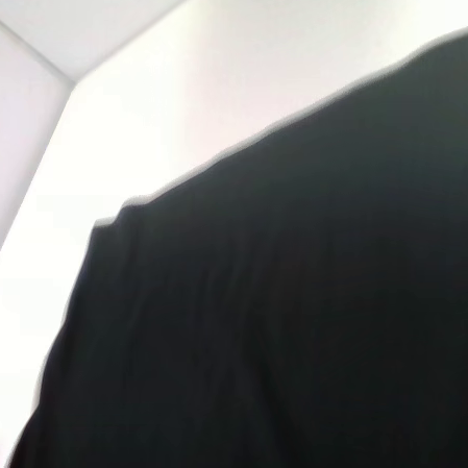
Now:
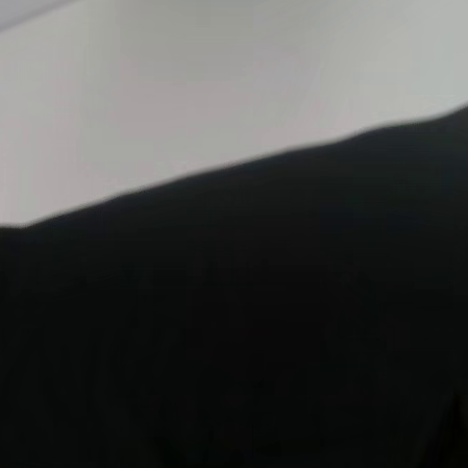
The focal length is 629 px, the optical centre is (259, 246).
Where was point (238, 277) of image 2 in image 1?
[313, 201]
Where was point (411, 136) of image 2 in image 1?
[462, 46]
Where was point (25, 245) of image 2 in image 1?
[150, 211]
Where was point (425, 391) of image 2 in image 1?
out of view
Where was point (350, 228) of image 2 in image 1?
[407, 140]
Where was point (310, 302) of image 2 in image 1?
[372, 209]
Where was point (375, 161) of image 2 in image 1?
[430, 76]
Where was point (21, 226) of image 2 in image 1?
[146, 197]
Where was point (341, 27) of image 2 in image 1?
out of view
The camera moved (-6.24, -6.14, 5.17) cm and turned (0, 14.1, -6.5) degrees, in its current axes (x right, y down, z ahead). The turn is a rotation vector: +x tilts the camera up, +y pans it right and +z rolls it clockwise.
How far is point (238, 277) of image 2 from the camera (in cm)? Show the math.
Same point in image 1: (313, 201)
Lens distortion: small
With the camera's turn undone = (313, 201) rotated by (0, -14.1, 6.5) degrees = (162, 198)
Disparity in y = 198 - 277 = -79 px
Pixels from centre = 198 - 246 = -48 px
Depth = (focal length * move down - pixels from centre * move ahead) / disparity = (629 * (-6.14) - (-48) * 5.17) / (-79) = (-3862.06 - (-248.16)) / (-79) = -3613.9 / (-79) = 45.7 cm
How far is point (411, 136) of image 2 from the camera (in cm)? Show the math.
Same point in image 1: (462, 46)
Lens distortion: small
With the camera's turn undone = (462, 46) rotated by (0, -14.1, 6.5) degrees = (321, 71)
Disparity in x = 321 - 411 = -90 px
Pixels from centre = 321 - 259 = 62 px
Depth = (focal length * move right - pixels from centre * move ahead) / disparity = (629 * (-6.24) - 62 * 5.17) / (-90) = (-3924.96 - 320.54) / (-90) = -4245.5 / (-90) = 47.2 cm
